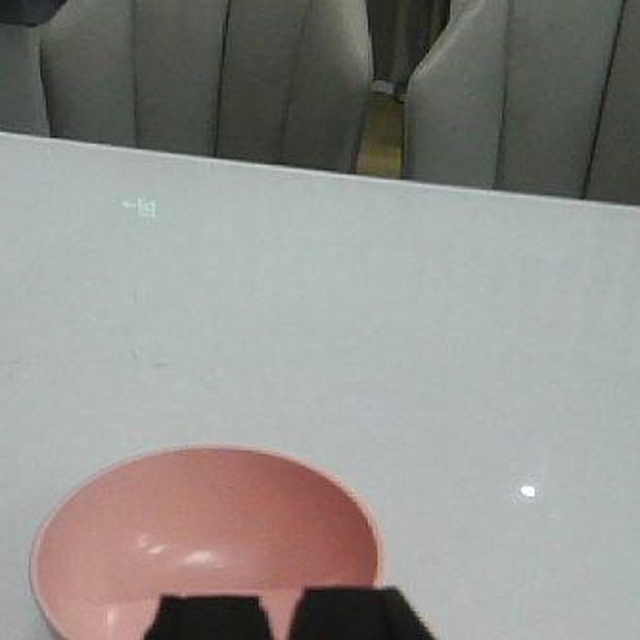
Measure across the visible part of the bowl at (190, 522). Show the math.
Real size ~ 13.2 cm
Edge pixels: (36, 594), (370, 518)
Size in pixels = sqrt((370 - 36)**2 + (594 - 518)**2) = 343 px
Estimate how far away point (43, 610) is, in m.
0.33
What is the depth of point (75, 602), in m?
0.37
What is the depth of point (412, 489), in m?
0.48
